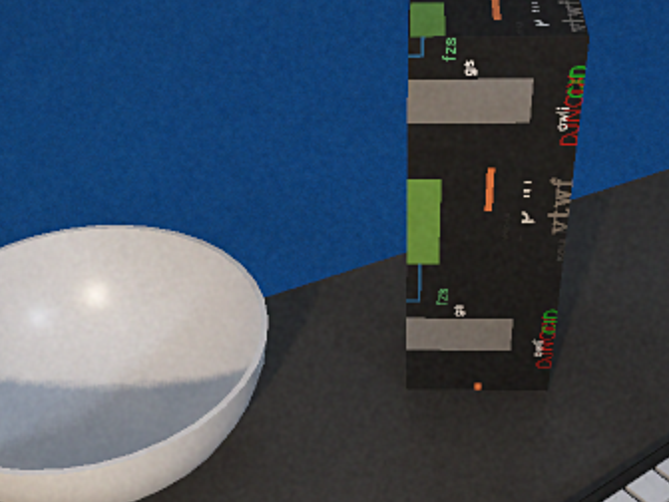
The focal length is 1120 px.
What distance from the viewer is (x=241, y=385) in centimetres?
47.6

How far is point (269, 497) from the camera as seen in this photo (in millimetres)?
512

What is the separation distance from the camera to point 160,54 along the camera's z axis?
2.682 metres

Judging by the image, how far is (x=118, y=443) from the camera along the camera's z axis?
0.538 m

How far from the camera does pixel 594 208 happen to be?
0.691 meters

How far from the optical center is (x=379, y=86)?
2514 millimetres

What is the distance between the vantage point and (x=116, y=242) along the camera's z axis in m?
0.578

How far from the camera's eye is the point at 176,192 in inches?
86.64
